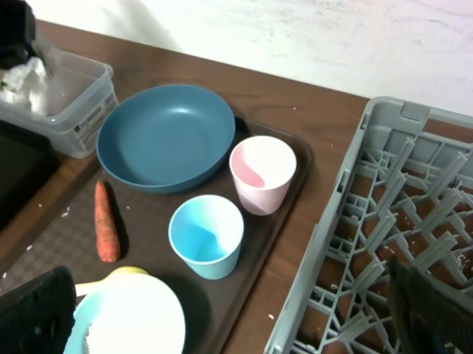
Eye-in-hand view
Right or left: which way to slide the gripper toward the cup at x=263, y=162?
For the cup at x=263, y=162, it's right.
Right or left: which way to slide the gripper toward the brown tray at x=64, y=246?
For the brown tray at x=64, y=246, it's left.
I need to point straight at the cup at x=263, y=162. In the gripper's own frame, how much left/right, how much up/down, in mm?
Move 46 millimeters right and 80 millimeters down.
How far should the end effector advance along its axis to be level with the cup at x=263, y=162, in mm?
That'd be 297 millimeters.
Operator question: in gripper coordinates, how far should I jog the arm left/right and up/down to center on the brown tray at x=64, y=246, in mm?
Go 211 millimeters left and 186 millimeters down.
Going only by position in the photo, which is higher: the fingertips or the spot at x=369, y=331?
In the photo, the fingertips appear higher than the spot at x=369, y=331.
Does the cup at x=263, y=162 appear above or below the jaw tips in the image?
In the image, the cup at x=263, y=162 is above the jaw tips.
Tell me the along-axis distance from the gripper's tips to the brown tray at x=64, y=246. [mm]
Roughly 267 millimeters ahead of the tips.
